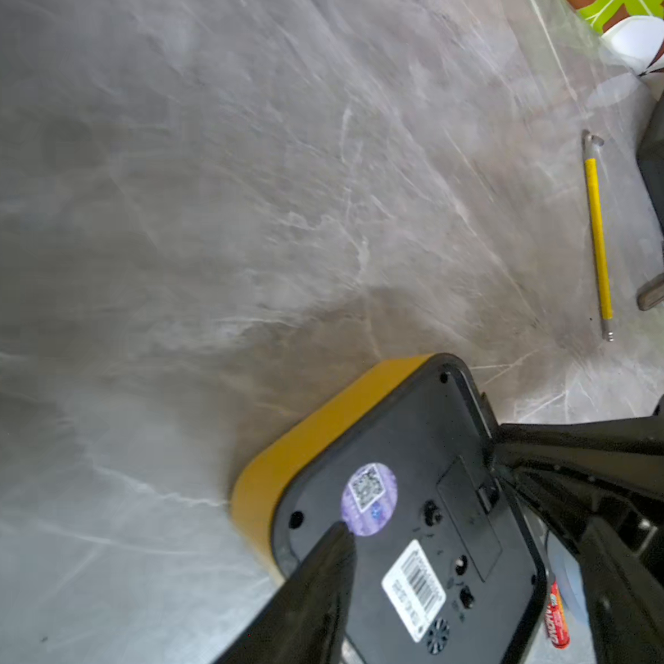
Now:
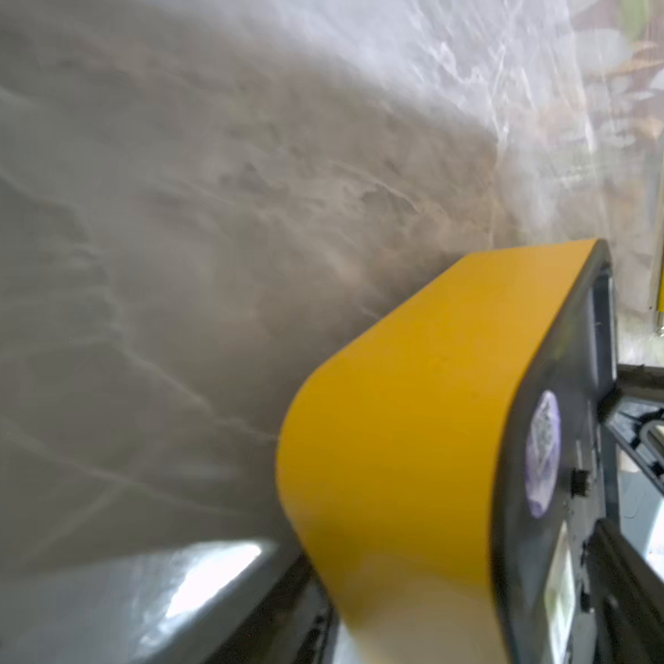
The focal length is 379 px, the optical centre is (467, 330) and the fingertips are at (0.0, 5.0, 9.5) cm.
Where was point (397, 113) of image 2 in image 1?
[260, 271]
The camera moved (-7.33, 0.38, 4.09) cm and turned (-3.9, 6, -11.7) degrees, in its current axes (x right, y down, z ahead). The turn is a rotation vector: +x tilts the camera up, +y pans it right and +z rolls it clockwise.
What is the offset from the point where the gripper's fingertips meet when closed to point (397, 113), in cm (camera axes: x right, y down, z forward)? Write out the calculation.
Same point in image 1: (260, 271)
Lens distortion: small
Corrected for the turn = (260, 271) rotated by (3.9, -6, 11.7) degrees = (222, 191)
Parallax in x = 222 − 397 = -175 px
Pixels from centre = 222 − 467 = -245 px
Depth = (focal length × move right − pixels from centre × move ahead) / parallax = (379 × (-7.33) − (-245) × 4.09) / (-175) = (-2778.07 − (-1002.05)) / (-175) = -1776.02 / (-175) = 10.1 cm
Right of the camera ≈ -1.9 cm
Down from the camera ≈ -5.4 cm
Offset = (right, down, depth) − fingertips = (-1.9, -5.4, 10.1) − (0.0, 5.0, 9.5) = (-1.9, -10.4, 0.6) cm
If I closed now, would that point be between the fingertips? no
